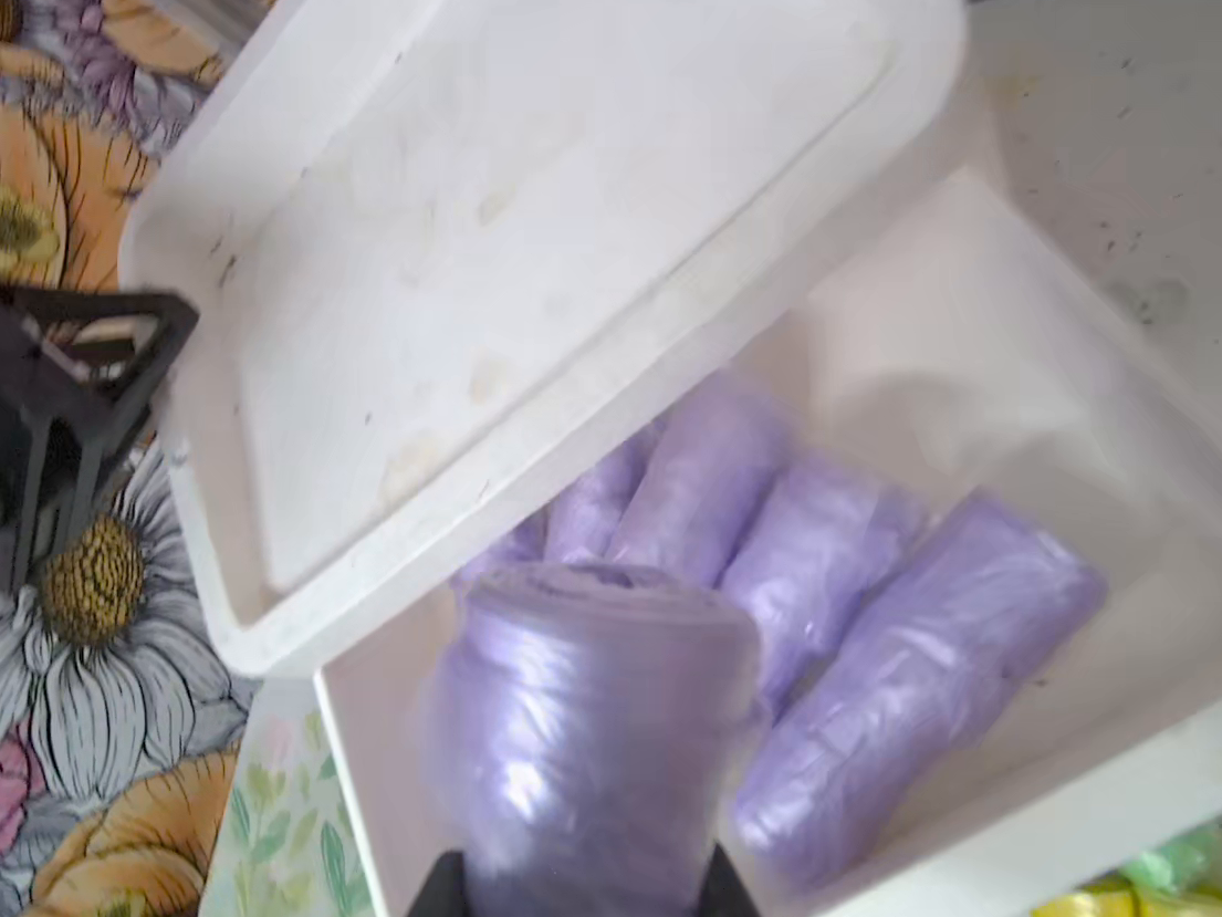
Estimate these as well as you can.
**Suppose a camera move to centre the purple roll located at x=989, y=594 is too large. Which side of centre will the purple roll end up on, right or left?**
left

**If a hook dragged the purple roll horizontally until it reached the nearer side edge of the picture, would it move right or left?**
right

